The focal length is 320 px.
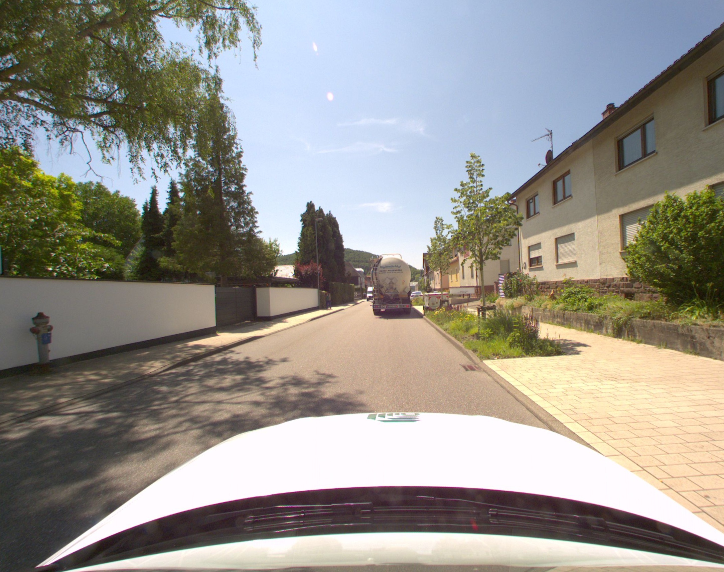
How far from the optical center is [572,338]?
795 cm

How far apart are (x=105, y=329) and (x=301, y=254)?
31101mm

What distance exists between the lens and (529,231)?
1880 cm

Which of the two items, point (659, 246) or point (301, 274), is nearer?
point (659, 246)

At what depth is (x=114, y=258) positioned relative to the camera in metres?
27.3

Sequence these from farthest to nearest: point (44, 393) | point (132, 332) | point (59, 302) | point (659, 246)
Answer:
point (132, 332) → point (59, 302) → point (659, 246) → point (44, 393)

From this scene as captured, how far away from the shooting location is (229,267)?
54.7ft

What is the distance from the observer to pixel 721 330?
502cm

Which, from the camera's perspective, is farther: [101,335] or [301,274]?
[301,274]

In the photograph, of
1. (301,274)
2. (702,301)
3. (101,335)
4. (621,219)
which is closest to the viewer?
(702,301)

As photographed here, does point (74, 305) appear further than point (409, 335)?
No

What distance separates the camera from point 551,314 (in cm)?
1102

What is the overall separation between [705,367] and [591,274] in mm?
9436

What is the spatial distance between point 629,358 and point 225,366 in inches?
326

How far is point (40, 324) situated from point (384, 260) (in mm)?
15002

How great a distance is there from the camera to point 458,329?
35.5 feet

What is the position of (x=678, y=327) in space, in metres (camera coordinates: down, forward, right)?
(0.80, 5.86, 6.28)

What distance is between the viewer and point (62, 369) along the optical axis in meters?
6.78

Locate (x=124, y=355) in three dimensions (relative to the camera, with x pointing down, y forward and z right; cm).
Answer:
(166, 828, -567)

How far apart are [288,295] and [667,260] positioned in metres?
19.0

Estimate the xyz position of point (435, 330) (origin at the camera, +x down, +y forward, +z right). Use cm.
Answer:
(173, 1238, 289)

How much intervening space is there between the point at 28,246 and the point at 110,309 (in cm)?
493

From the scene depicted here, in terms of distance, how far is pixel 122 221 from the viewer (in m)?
44.2
